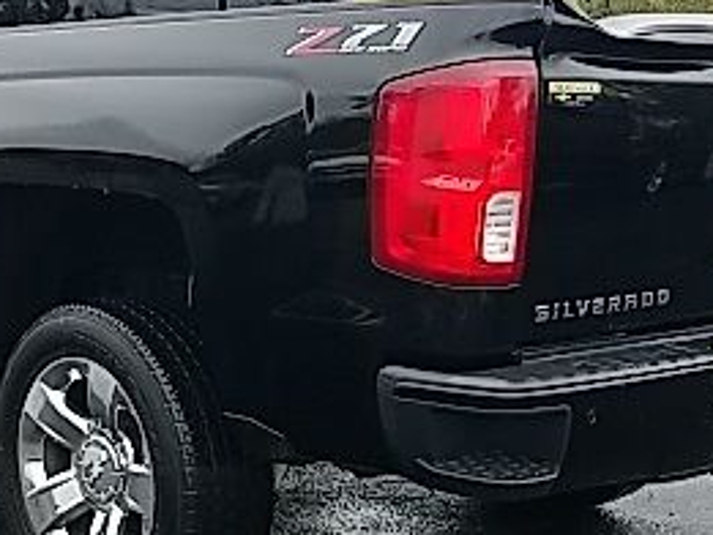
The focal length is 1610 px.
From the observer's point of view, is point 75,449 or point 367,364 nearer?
point 367,364

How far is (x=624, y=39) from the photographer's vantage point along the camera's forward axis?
3.41m

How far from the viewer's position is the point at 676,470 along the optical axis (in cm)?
358

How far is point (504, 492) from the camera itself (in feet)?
10.8

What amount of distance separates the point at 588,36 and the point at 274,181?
27.9 inches

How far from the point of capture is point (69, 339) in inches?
157

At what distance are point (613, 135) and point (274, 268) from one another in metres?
0.76

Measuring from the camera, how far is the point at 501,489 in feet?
10.8

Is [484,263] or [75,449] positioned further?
[75,449]

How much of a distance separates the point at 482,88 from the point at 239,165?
0.61 meters

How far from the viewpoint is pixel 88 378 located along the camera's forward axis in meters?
4.00

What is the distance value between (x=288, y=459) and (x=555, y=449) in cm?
69

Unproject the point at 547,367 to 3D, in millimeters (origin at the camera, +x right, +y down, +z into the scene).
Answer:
(388, 205, 3351)

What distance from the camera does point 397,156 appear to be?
10.7 ft

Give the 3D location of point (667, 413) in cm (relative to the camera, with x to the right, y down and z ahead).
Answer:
(65, 31, 347)

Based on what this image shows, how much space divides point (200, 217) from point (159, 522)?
0.73 m

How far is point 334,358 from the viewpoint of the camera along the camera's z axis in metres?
3.45

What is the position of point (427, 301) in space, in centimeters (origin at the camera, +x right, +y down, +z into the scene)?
(14, 7, 330)

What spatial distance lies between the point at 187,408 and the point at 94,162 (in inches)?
25.3

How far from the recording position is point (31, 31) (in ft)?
13.7
